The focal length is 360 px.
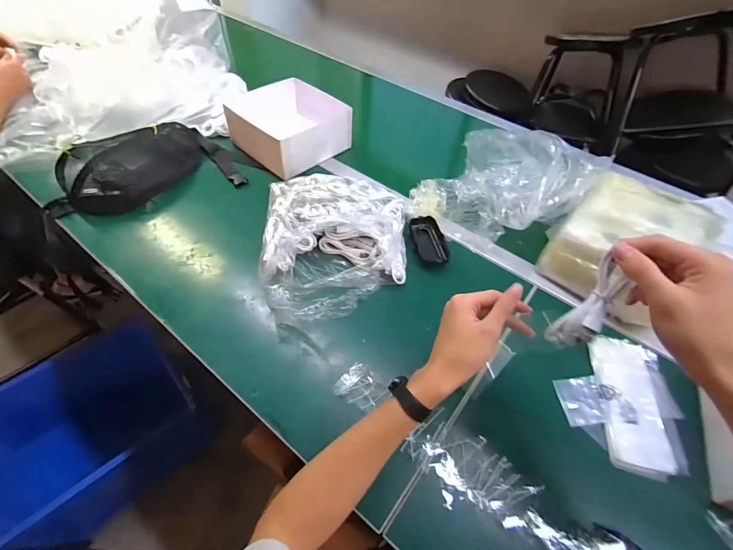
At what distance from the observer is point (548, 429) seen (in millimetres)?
476

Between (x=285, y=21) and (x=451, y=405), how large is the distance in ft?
7.194

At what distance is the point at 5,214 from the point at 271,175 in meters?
0.839

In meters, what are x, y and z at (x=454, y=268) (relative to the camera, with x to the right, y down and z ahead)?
(0.165, -0.013, 0.677)

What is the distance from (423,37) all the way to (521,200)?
1638 mm

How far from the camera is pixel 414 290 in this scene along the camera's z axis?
24.11 inches

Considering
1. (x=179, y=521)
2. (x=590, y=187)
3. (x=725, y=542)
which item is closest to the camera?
(x=725, y=542)

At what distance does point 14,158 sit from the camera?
0.756 meters

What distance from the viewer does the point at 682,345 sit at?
0.278m

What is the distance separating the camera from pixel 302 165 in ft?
2.467

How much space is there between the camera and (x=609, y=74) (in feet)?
4.090

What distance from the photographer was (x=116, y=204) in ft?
2.236

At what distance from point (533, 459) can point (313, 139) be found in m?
0.672

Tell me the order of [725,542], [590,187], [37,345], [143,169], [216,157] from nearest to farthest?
[725,542], [590,187], [143,169], [216,157], [37,345]

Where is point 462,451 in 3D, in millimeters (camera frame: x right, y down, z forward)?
(119, 219, 446)

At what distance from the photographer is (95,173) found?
0.660 m

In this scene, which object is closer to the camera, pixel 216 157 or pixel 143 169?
pixel 143 169

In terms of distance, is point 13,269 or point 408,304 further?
point 13,269

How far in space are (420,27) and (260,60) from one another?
895 mm

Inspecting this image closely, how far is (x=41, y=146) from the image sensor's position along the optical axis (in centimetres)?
79.0

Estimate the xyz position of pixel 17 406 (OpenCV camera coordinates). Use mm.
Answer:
(-986, 372, 1017)

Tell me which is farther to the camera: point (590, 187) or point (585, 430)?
point (590, 187)

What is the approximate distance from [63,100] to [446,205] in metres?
0.917
